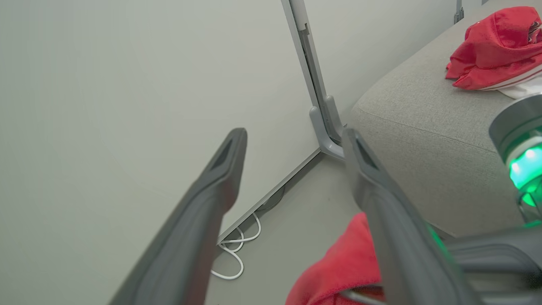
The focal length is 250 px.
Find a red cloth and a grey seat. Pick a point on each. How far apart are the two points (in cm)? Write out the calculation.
Red cloth: at (507, 50), depth ≈ 38.7 cm
Grey seat: at (422, 119), depth ≈ 47.2 cm
Offset in the image plane ≈ 15.0 cm
Depth offset = 47.2 - 38.7 = 8.5 cm
Distance = sqrt(offset in the image plane^2 + depth offset^2) = sqrt(15.0^2 + 8.5^2) = 17.2 cm
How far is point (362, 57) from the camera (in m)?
0.96
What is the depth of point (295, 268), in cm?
65.1
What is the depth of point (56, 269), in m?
0.48
